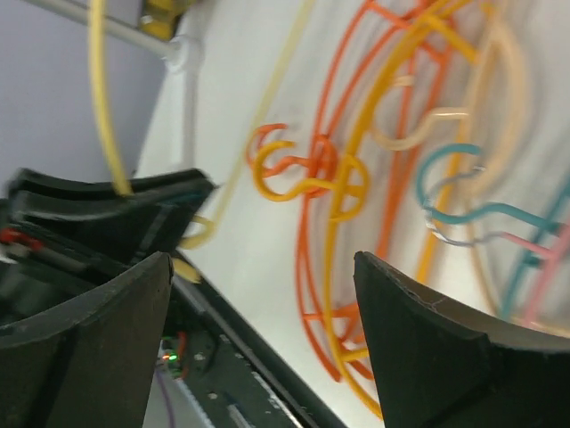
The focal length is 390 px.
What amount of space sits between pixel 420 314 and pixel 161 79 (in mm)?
721

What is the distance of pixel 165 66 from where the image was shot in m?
0.695

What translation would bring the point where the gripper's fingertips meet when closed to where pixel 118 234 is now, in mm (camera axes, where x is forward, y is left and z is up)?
(93, 98, 4)

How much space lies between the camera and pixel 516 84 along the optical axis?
0.974 ft

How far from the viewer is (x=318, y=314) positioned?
40.8 cm

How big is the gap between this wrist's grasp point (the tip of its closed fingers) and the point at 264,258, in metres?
0.326

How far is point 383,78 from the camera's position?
341 millimetres

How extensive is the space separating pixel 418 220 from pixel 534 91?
0.133 meters

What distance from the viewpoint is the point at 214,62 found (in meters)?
0.551

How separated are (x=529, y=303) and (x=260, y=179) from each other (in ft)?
0.799

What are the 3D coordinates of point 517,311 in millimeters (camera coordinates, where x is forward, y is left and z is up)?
(289, -170, -72)

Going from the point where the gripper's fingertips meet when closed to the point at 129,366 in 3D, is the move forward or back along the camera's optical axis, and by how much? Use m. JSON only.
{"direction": "back", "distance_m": 0.047}

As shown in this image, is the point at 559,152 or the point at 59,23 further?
the point at 59,23

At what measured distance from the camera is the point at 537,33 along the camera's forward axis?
0.303 meters

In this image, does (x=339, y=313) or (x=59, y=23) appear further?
(x=59, y=23)

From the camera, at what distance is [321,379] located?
0.414m

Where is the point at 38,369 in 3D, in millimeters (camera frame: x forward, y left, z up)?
(62, 41, -26)

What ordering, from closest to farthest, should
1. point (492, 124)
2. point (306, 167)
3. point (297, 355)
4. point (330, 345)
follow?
point (492, 124) < point (330, 345) < point (306, 167) < point (297, 355)

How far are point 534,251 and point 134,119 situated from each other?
2.184 feet

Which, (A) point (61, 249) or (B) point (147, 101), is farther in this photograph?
(B) point (147, 101)

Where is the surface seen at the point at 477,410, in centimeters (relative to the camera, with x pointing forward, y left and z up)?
(6.6, -3.3, -3.3)

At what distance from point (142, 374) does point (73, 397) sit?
0.042 m

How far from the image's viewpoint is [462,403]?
0.231ft

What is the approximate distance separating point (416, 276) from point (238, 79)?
34.1 cm

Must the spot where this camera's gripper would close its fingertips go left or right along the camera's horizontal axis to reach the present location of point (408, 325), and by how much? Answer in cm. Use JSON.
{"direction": "right", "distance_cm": 3.9}

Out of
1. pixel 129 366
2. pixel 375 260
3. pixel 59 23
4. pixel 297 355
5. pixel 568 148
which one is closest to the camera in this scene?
pixel 129 366

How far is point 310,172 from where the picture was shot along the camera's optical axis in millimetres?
404
